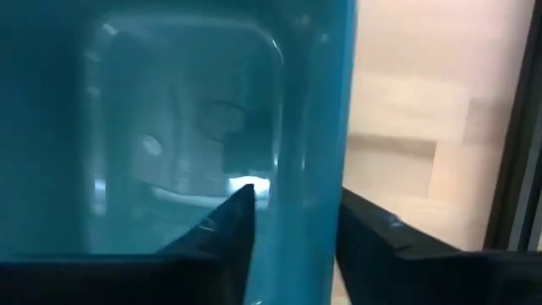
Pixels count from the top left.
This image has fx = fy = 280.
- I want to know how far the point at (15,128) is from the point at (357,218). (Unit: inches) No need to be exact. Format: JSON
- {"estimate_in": 8}
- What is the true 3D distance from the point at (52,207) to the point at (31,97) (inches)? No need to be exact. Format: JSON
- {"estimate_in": 3}
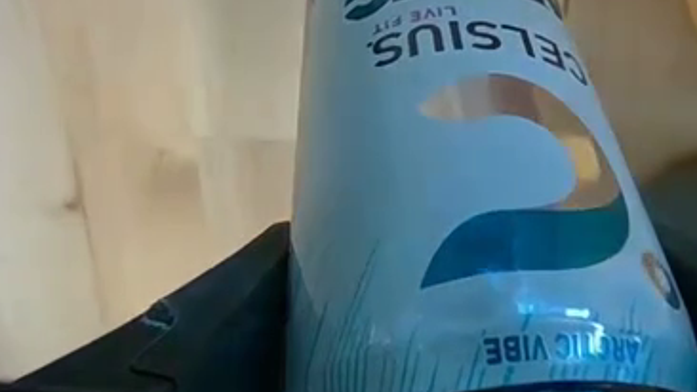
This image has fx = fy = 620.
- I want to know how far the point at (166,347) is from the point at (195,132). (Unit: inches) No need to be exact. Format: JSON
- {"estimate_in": 7}
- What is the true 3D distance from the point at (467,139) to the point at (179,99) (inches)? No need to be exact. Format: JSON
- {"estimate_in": 7}
